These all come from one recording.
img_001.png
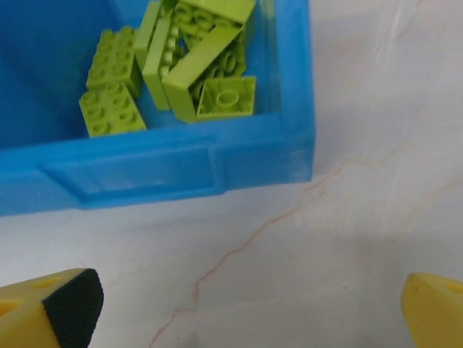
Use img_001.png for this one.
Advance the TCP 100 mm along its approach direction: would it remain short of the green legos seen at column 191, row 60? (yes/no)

Yes.

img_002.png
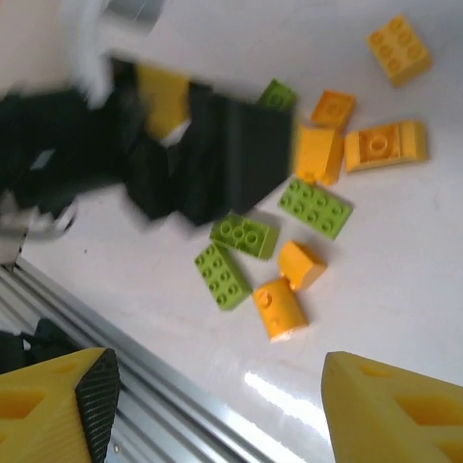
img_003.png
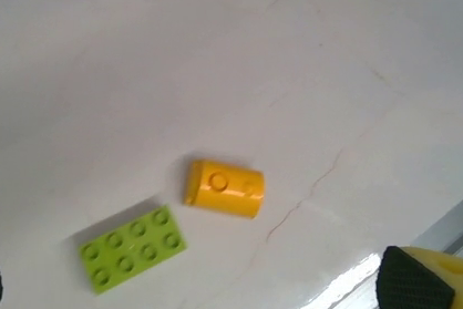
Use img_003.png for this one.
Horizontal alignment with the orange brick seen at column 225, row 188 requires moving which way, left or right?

Right.

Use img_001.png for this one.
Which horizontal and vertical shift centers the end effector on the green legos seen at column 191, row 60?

Left: 36 mm, up: 52 mm.

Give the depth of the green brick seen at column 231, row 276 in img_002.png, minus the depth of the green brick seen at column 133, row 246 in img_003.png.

94 mm.

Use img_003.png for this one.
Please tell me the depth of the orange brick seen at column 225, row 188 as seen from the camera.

284 mm.

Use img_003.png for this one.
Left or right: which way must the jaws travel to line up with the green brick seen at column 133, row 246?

Left.

